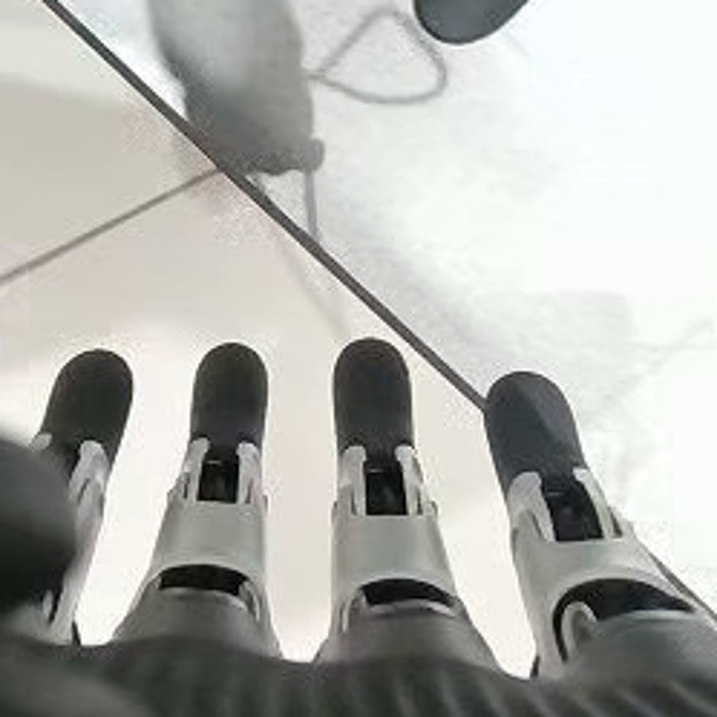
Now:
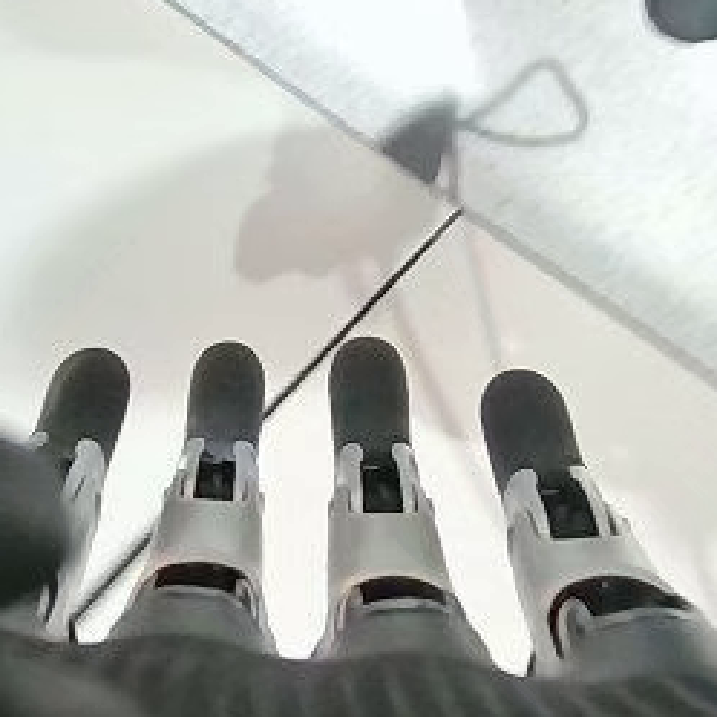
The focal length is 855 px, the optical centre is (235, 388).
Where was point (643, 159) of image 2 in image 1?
[403, 145]
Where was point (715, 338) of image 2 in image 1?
[451, 318]
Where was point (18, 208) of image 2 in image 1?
out of view
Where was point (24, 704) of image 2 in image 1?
on the gripper
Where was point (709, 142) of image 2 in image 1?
[460, 136]
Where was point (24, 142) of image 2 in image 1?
out of view
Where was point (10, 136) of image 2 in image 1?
out of view
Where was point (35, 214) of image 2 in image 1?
out of view
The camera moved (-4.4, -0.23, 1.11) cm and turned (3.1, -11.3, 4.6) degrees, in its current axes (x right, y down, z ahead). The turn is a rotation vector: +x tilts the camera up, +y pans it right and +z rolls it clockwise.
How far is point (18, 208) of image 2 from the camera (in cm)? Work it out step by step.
Same point in image 1: out of view, so can't triangulate
Depth by eye ≈ 29.8 cm
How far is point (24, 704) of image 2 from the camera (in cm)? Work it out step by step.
Same point in image 1: it moves with the camera, so can't triangulate
Depth by eye ≈ 6.1 cm
